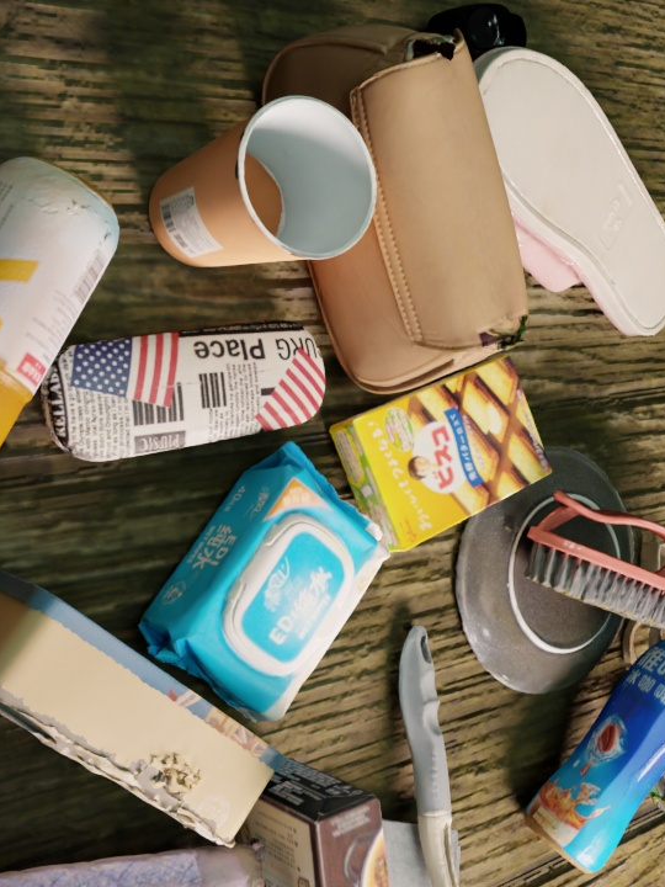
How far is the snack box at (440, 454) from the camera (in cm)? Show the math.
Opposite edges: (353, 496), (534, 420)
Physical size ≈ 12.6 cm
Apparent size = √((534 − 353)² + (496 − 420)²) = 196 px
Focal length ≈ 1130 px
Distance from the camera = focal length × physical size ÷ apparent size = 1130 × 12.6 ÷ 196 = 72.6 cm
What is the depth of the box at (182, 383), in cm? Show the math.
Opposite edges: (43, 408), (325, 371)
Physical size ≈ 15.6 cm
Apparent size = √((325 − 43)² + (408 − 371)²) = 284 px
Distance from the camera = focal length × physical size ÷ apparent size = 1130 × 15.6 ÷ 284 = 62.1 cm
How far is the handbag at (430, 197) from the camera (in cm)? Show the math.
Opposite edges: (340, 27), (437, 381)
Physical size ≈ 20.8 cm
Apparent size = √((437 − 340)² + (381 − 27)²) = 367 px
Distance from the camera = focal length × physical size ÷ apparent size = 1130 × 20.8 ÷ 367 = 64.0 cm
